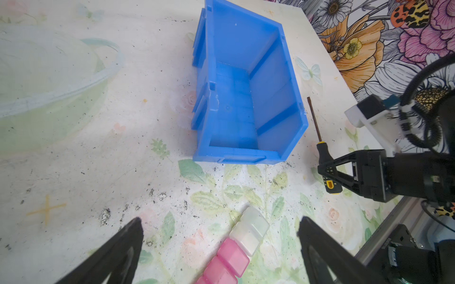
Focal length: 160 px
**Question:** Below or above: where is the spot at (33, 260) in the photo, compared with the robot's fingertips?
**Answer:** below

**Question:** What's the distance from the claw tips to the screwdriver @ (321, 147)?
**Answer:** ~305 millimeters

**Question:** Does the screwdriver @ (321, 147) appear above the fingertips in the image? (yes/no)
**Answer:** yes

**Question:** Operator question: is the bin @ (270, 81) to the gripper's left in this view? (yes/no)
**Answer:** no

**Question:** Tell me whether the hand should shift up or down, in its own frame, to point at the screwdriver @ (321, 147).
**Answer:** down

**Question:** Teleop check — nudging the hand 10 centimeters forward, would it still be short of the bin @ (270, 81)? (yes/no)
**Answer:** yes

